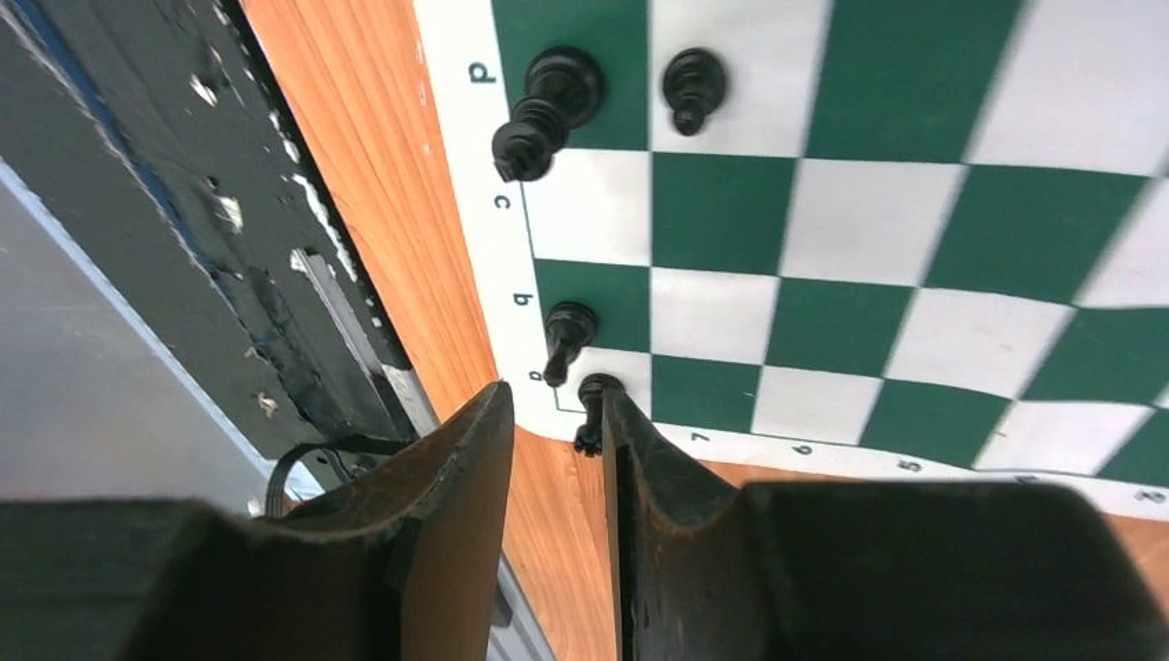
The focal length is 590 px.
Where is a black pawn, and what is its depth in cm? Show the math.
Position in the image: (695, 75)
Endpoints: (666, 69), (716, 108)
Span in pixels = √((716 − 666)² + (108 − 69)²) = 63 px
Actual span ≈ 1.4 cm
Depth = focal length × actual span ÷ span in pixels = 590 × 1.4 ÷ 63 = 13.1 cm
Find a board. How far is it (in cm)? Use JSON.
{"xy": [866, 267], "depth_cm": 16.1}
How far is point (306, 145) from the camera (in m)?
0.179
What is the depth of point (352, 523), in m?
0.067
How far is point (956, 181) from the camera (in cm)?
14.0
